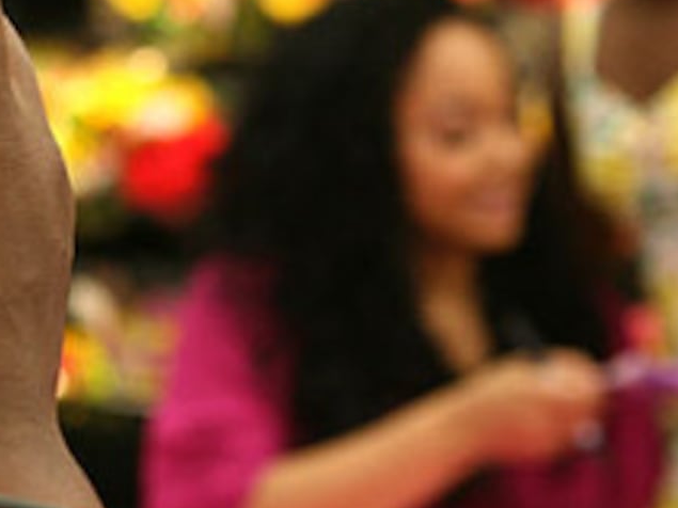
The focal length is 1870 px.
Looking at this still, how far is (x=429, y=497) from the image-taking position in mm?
1664

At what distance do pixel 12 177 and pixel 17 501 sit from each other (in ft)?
0.35

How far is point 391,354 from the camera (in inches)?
69.7

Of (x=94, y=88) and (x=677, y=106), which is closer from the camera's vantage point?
(x=677, y=106)

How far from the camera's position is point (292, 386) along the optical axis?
1.73m

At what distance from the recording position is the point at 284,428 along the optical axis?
1717 millimetres

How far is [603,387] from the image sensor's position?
1685 millimetres

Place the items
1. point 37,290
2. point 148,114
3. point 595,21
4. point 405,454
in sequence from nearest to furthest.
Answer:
point 37,290 < point 405,454 < point 595,21 < point 148,114

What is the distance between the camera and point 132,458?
2.76 m

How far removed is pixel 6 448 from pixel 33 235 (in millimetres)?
70

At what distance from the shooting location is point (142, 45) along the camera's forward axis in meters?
3.04

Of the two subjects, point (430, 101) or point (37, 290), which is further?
point (430, 101)

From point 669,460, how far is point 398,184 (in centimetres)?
40

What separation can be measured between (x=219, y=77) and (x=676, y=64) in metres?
1.35

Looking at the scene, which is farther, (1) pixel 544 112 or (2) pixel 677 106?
(1) pixel 544 112

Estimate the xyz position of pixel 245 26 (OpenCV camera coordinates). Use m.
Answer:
(-0.14, -0.35, 2.87)

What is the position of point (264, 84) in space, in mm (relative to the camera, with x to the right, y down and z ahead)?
(-74, -169, 1865)

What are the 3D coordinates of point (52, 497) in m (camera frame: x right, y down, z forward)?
(-0.09, 0.08, 0.62)

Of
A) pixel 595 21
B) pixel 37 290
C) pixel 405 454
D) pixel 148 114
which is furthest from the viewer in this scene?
pixel 148 114

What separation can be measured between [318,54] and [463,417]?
15.8 inches

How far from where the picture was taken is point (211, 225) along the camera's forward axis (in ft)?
6.03

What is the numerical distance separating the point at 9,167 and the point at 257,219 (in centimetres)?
121

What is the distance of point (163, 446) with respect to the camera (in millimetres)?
1660
